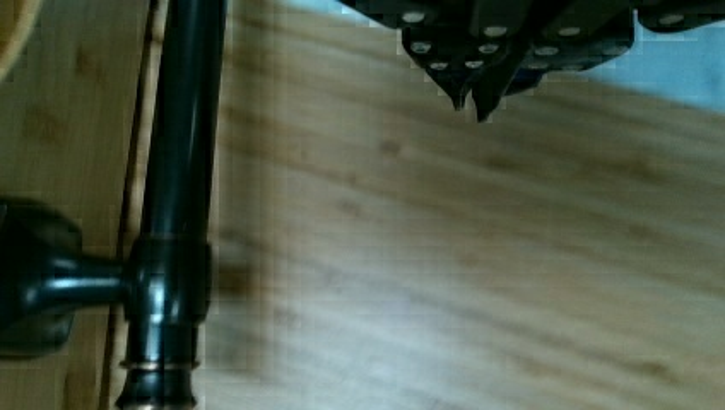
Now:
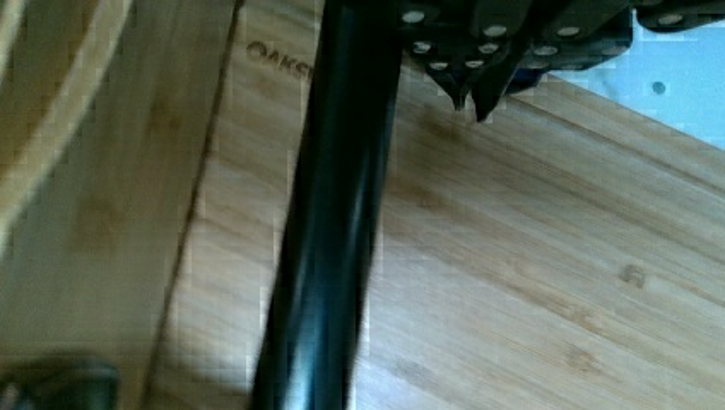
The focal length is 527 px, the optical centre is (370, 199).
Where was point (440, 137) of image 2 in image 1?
[244, 68]
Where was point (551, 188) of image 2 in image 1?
[328, 92]
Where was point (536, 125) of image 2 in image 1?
[315, 48]
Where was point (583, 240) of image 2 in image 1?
[353, 125]
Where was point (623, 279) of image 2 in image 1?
[383, 149]
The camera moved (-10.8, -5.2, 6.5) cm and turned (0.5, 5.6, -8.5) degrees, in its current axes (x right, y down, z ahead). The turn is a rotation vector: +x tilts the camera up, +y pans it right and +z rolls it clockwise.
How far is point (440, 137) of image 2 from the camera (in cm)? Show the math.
Match in image 1: (244, 68)
Lens distortion: small
With the camera's turn undone = (244, 68) rotated by (-0.5, -5.6, 8.5) degrees = (210, 48)
Disparity in x = 210 - 440 = -230 px
Pixels from centre = 210 - 370 = -160 px
Depth = (focal length * move right - pixels from centre * move ahead) / disparity = (527 * (-10.8) - (-160) * 6.5) / (-230) = (-5691.6 - (-1040)) / (-230) = -4651.6 / (-230) = 20.2 cm
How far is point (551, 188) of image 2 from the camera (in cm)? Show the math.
Match in image 1: (328, 92)
Lens distortion: small
With the camera's turn undone = (328, 92) rotated by (-0.5, -5.6, 8.5) degrees = (292, 87)
Disparity in x = 292 - 551 = -259 px
Pixels from centre = 292 - 370 = -78 px
Depth = (focal length * move right - pixels from centre * move ahead) / disparity = (527 * (-10.8) - (-78) * 6.5) / (-259) = (-5691.6 - (-507)) / (-259) = -5184.6 / (-259) = 20.0 cm
